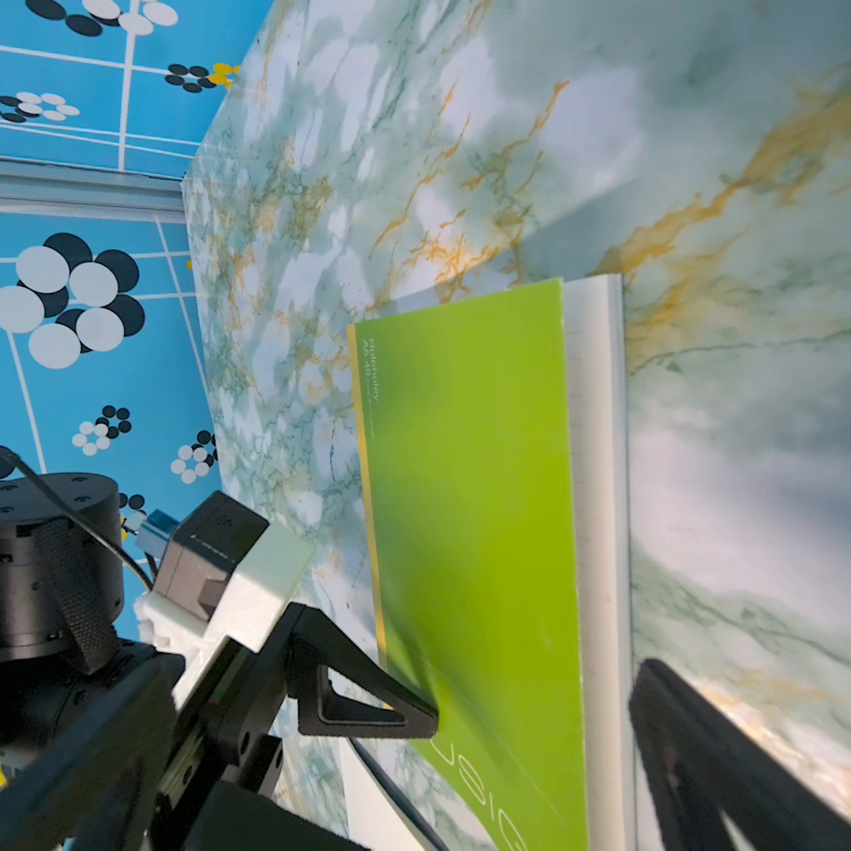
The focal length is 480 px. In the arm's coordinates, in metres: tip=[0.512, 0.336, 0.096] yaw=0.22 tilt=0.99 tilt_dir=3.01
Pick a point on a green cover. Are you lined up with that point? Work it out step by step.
Green cover: at (459, 370)
Where the gripper would land if lowered straight down: (612, 574)
Offset right in the picture ≈ -0.063 m
Offset up in the picture ≈ 0.052 m
Picture right, in the arm's axes = (cos(yaw), sin(yaw)) = (cos(0.22), sin(0.22)) = (0.976, 0.218)
Picture up, in the arm's axes = (-sin(yaw), cos(yaw)) = (-0.218, 0.976)
Move = offset right * picture right + offset up * picture up = -0.063 * (0.976, 0.218) + 0.052 * (-0.218, 0.976) = (-0.073, 0.037) m
Goal = tip + move = (0.512, 0.336) + (-0.073, 0.037) = (0.439, 0.373) m
Length of the move = sqrt((-0.073)^2 + 0.037^2) = 0.082 m
Lined up (within 0.02 m)? 0.082 >= 0.02, so no
